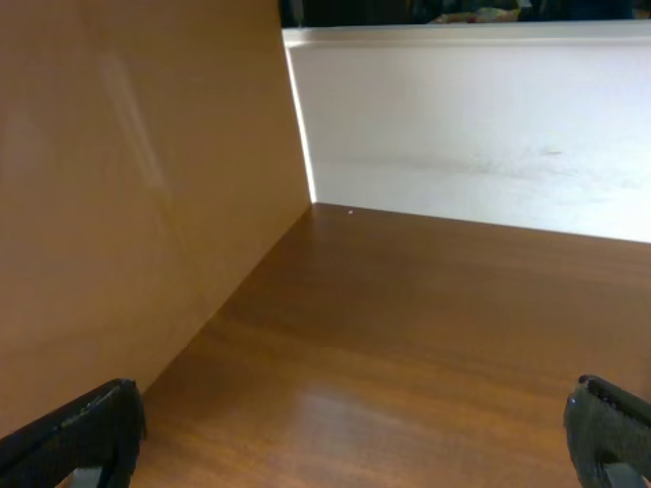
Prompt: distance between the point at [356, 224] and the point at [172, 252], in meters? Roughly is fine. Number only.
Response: 0.42

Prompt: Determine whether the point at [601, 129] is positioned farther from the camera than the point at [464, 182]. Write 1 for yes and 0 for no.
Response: 0

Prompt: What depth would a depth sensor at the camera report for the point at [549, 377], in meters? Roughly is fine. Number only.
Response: 0.59

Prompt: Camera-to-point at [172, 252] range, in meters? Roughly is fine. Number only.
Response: 0.69

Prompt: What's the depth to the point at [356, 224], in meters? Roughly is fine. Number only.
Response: 0.99

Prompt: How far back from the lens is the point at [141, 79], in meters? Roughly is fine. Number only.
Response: 0.61

